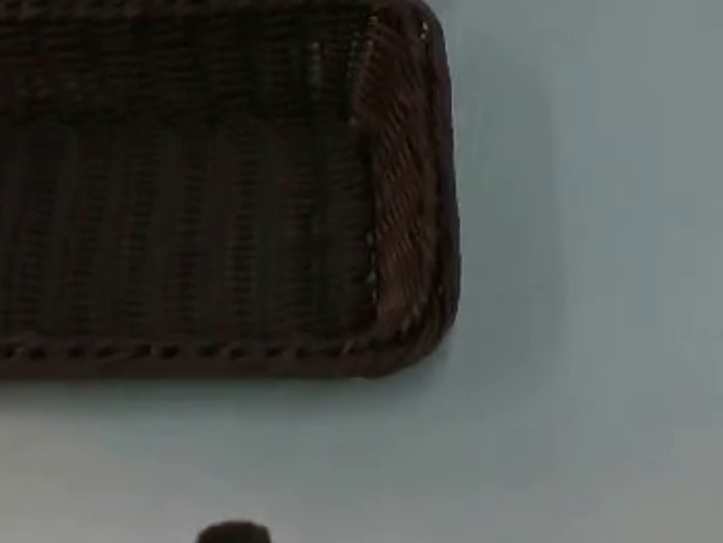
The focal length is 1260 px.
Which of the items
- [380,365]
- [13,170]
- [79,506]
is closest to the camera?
[380,365]

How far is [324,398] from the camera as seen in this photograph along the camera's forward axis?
501 millimetres

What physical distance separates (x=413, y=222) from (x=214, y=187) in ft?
0.35

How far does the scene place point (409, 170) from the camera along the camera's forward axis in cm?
50.5

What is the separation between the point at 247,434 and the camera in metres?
0.49

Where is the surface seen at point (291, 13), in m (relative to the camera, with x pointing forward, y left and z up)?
(0.544, 0.030, 0.112)

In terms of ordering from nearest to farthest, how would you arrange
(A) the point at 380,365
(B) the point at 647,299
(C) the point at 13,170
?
(A) the point at 380,365
(B) the point at 647,299
(C) the point at 13,170

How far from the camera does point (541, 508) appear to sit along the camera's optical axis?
470mm

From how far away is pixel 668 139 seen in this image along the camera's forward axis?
57.3 cm

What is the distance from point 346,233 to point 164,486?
0.13 m

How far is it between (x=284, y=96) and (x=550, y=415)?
0.19 m

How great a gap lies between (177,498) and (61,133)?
189 mm

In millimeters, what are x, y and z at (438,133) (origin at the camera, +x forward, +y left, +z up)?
(498, -30, 54)

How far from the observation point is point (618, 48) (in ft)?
2.00

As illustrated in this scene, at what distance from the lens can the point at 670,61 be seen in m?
0.60

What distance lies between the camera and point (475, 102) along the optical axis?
591mm

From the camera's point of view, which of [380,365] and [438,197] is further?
[438,197]

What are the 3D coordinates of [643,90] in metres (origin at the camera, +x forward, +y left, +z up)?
(0.591, -0.131, 0.084)

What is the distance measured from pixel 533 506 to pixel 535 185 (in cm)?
15.5

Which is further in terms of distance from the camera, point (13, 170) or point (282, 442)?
point (13, 170)

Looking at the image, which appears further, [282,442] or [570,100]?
[570,100]

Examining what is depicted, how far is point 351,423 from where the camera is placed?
494 mm

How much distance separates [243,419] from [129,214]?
4.32 inches
